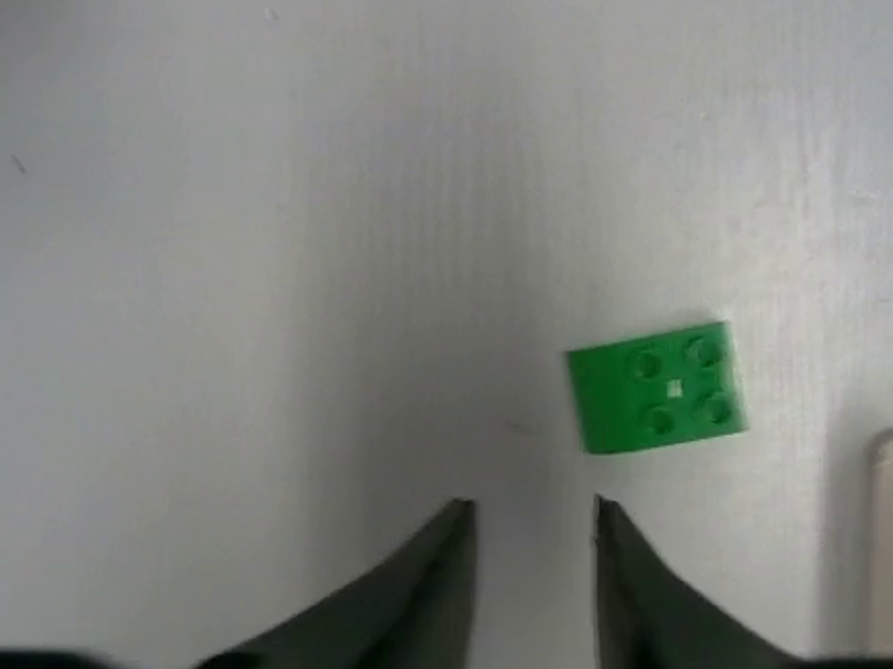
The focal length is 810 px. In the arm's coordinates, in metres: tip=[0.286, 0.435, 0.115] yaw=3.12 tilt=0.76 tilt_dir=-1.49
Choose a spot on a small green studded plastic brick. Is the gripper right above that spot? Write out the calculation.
Small green studded plastic brick: at (657, 390)
Going straight down, the gripper lands at: (580, 442)
Offset right in the picture ≈ 0.024 m
Offset up in the picture ≈ 0.018 m
Picture right, in the arm's axes = (cos(yaw), sin(yaw)) = (cos(3.12), sin(3.12)) = (-1.000, 0.022)
Picture up, in the arm's axes = (-sin(yaw), cos(yaw)) = (-0.022, -1.000)
Move = offset right × picture right + offset up × picture up = 0.024 × (-1.000, 0.022) + 0.018 × (-0.022, -1.000) = (-0.024, -0.017) m
New position = tip + move = (0.286, 0.435) + (-0.024, -0.017) = (0.262, 0.418) m
Distance to move = √((-0.024)² + (-0.017)²) = 0.029 m
Lined up (within 0.02 m)? 0.029 ≥ 0.02, so no
